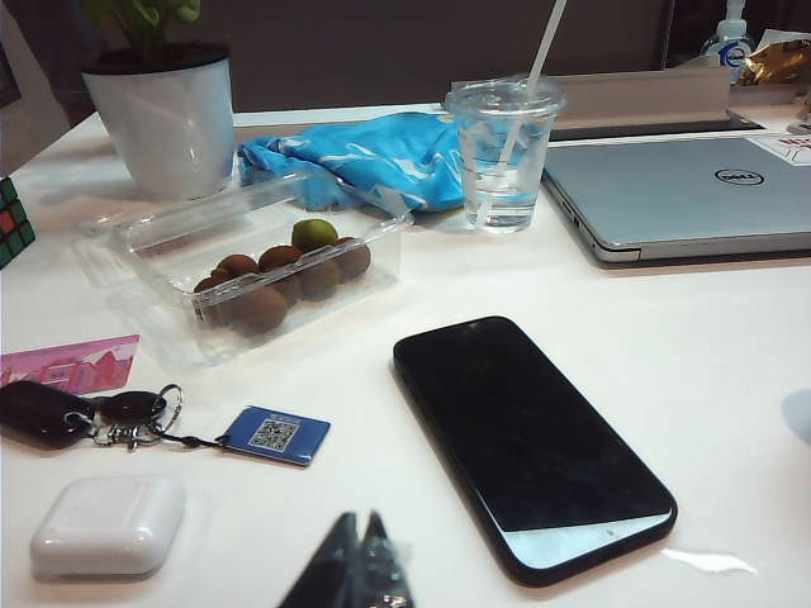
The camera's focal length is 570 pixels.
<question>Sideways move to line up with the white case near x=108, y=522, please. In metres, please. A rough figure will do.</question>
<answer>Best guess: 0.12 metres left.</answer>
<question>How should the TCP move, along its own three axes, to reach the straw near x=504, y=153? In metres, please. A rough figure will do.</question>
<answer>Using the gripper's own axes, the move from the fingertips to the straw near x=504, y=153 is 0.07 metres right, 0.03 metres down and 0.38 metres forward.</answer>
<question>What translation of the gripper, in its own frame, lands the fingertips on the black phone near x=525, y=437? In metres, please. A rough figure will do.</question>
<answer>It's 0.06 metres right, 0.11 metres down and 0.15 metres forward.</answer>
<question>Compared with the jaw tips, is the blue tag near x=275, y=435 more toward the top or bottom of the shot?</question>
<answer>The blue tag near x=275, y=435 is closer to the top edge than the jaw tips.</answer>
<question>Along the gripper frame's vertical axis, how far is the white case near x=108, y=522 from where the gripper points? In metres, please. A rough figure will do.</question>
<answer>In the gripper's own frame, the vertical correction needed to align with the white case near x=108, y=522 is 0.11 metres down.</answer>
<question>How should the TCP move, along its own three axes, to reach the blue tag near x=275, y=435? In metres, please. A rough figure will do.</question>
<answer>In the tool frame, the offset from the fingertips to the blue tag near x=275, y=435 is 0.06 metres left, 0.12 metres down and 0.16 metres forward.</answer>
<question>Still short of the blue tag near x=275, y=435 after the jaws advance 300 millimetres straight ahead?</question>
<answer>no</answer>
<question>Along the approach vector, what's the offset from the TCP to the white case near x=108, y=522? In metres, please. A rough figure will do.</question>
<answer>It's 0.10 metres.</answer>
